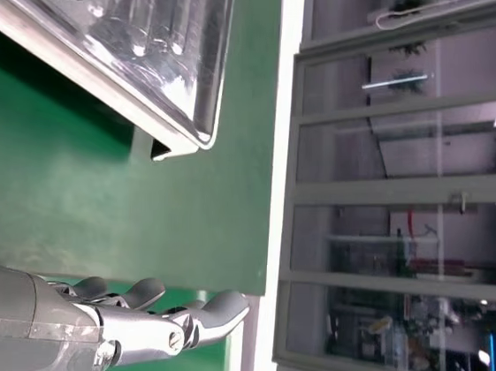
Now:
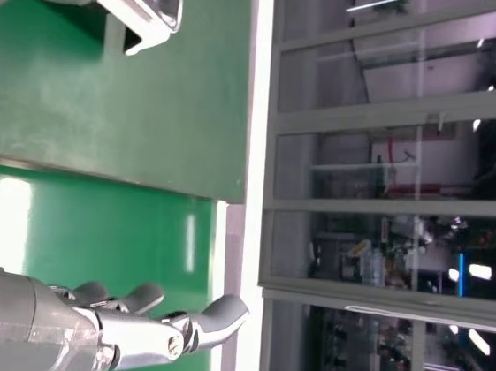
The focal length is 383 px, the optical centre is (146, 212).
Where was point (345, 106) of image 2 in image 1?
[362, 178]
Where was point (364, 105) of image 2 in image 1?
[383, 180]
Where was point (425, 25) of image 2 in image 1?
[441, 108]
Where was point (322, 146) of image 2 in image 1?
[339, 214]
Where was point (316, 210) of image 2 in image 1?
[334, 285]
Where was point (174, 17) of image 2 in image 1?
[209, 135]
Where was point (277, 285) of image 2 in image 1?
[292, 363]
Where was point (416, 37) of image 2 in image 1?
[432, 116]
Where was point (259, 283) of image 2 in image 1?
[273, 359]
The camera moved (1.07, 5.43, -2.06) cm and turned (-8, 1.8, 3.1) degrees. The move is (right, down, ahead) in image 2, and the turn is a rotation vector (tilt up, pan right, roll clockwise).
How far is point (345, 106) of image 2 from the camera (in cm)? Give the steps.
In image 1: (362, 178)
Lens distortion: small
Without the rotation = (362, 178) rotated by (8, -1.8, -3.1) degrees = (348, 113)
Shift in y = 113 - 106 = 7 px, too small to triangulate
Depth ≈ 234.9 cm
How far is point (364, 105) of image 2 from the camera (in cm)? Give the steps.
In image 1: (383, 180)
Lens distortion: small
Without the rotation = (383, 180) rotated by (8, -1.8, -3.1) degrees = (369, 114)
Shift in y = 114 - 105 = 9 px, too small to triangulate
Depth ≈ 224.6 cm
